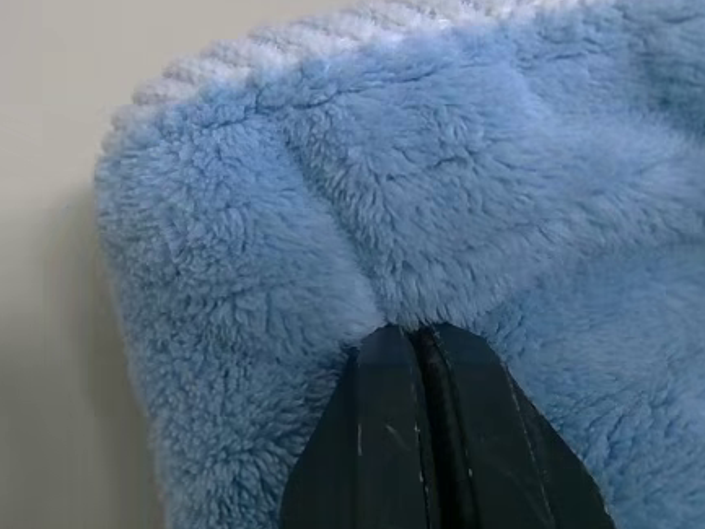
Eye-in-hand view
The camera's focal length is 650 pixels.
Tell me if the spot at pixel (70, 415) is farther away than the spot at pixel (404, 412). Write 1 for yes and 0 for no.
1
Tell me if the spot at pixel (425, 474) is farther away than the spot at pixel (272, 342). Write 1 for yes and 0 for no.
0
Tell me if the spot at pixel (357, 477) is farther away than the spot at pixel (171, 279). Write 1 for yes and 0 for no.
0
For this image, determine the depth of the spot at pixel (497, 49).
108 millimeters
